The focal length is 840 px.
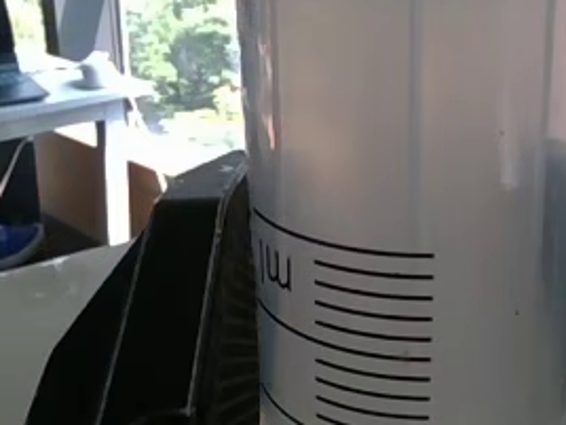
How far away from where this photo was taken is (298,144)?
0.081 metres

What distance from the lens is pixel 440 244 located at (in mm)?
78

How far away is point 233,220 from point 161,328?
19mm

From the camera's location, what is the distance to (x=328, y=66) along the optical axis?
7.6 centimetres

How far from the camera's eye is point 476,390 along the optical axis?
8.3cm

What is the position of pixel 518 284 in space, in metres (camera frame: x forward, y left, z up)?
(0.080, -0.023, -0.007)

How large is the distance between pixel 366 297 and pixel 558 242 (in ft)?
0.064

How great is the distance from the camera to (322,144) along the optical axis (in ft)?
0.260

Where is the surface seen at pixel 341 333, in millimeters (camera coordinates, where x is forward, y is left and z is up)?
(83, -6, -12)

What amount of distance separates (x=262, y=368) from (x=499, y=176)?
0.034 m

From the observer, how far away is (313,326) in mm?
85

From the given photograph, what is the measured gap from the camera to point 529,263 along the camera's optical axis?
7.9 centimetres

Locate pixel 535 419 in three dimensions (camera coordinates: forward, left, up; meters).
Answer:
(0.087, -0.026, -0.021)

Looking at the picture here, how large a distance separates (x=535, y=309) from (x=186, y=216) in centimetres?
3.5

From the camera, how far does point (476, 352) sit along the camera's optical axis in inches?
3.20

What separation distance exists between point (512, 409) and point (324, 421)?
19 mm

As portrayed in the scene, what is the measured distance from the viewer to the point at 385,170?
0.251ft
